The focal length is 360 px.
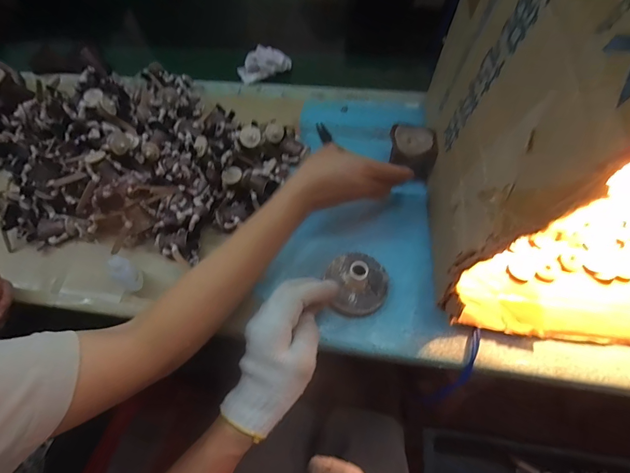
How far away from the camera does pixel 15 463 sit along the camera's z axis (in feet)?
0.889

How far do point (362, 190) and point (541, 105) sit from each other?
19.4 centimetres

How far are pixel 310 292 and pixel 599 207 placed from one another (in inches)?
14.84

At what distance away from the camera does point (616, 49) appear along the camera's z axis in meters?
0.217

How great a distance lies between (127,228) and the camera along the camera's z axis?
18.05 inches

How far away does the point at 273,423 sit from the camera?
1.139ft

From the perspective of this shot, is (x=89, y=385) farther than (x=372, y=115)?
No

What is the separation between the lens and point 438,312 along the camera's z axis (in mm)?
430

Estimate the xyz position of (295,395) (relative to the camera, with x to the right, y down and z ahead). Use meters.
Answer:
(-0.021, 0.157, 0.351)

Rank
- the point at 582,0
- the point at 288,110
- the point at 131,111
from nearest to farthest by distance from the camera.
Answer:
1. the point at 582,0
2. the point at 131,111
3. the point at 288,110

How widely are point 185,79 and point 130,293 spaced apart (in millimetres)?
389

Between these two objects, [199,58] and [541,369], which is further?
[199,58]

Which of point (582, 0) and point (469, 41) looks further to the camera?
point (469, 41)

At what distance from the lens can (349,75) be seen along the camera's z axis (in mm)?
799

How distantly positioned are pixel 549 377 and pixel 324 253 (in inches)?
11.11

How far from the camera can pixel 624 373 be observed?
1.298 feet

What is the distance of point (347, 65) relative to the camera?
78.3 cm

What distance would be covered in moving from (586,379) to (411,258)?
0.218 metres

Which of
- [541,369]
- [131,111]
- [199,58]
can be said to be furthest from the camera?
[199,58]

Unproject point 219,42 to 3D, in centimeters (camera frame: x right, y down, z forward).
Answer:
(-25.6, -51.7, 93.6)

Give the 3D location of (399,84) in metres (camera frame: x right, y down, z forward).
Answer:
(0.194, -0.353, 0.841)

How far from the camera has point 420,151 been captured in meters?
0.475

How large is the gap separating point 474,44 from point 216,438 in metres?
0.485
